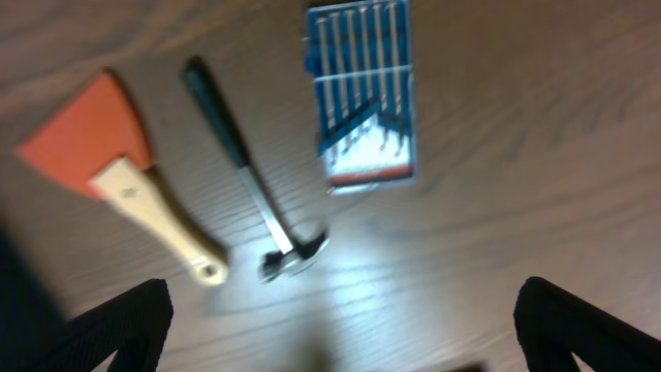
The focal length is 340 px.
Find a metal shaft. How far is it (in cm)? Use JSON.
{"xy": [266, 207], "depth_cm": 27.9}
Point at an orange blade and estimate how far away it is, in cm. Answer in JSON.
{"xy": [93, 133], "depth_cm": 25.0}
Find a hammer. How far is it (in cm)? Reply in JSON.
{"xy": [287, 259], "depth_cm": 29.5}
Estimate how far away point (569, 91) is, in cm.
25.5
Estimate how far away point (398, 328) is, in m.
0.33
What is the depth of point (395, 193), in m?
0.28
